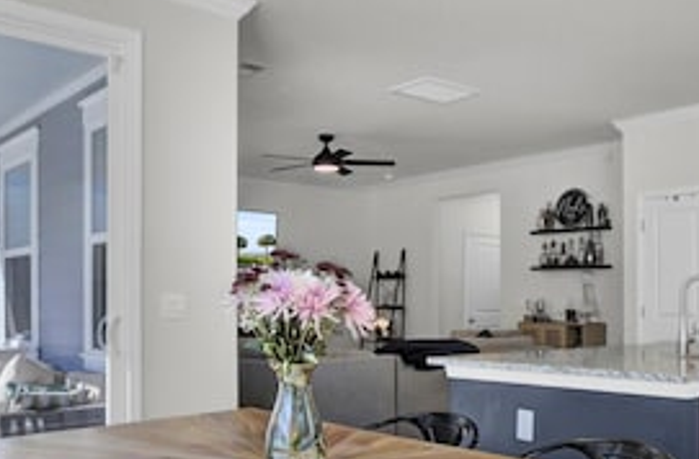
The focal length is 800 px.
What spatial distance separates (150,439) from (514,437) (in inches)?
70.7

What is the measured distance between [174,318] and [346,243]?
6321 millimetres

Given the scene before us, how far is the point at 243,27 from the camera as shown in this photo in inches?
187

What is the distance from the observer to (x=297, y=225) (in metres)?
9.77

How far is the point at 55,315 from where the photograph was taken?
3.65 metres

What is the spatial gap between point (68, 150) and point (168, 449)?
2.16 meters

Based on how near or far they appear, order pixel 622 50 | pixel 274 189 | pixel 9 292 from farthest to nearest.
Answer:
1. pixel 274 189
2. pixel 622 50
3. pixel 9 292

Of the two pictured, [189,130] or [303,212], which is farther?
[303,212]

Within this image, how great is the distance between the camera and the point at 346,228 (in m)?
10.1

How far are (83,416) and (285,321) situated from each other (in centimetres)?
239

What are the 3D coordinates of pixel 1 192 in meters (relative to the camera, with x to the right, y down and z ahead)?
(-1.44, -0.13, 3.59)

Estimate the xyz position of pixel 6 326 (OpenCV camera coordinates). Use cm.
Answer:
(-143, 43, 354)

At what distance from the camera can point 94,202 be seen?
3793mm

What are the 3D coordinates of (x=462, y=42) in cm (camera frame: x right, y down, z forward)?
(70, -109, 492)

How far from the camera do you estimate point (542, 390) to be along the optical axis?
3289 mm

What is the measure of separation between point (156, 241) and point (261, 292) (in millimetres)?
2305

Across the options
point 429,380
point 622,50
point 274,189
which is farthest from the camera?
point 274,189

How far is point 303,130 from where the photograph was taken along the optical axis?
23.9ft

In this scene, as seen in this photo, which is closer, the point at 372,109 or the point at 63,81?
the point at 63,81

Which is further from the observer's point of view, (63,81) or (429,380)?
(429,380)

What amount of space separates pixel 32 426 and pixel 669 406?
106 inches

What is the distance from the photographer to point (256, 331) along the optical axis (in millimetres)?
1661

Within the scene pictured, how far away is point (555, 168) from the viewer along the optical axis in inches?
323
